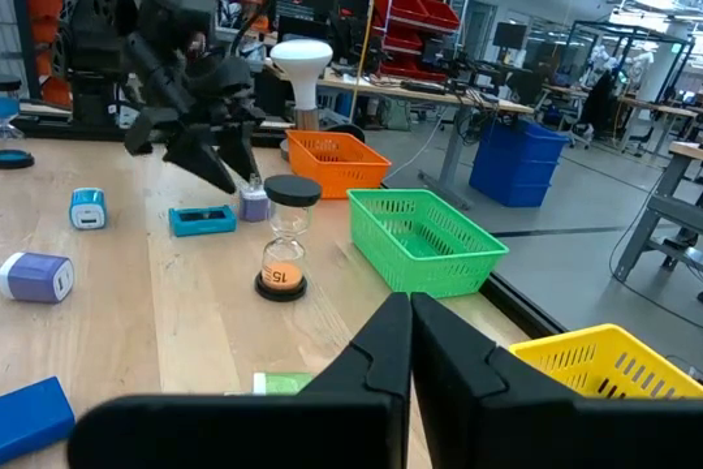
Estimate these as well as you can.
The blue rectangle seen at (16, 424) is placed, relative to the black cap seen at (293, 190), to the left in this shot.
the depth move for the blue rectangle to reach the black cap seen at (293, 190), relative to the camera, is farther
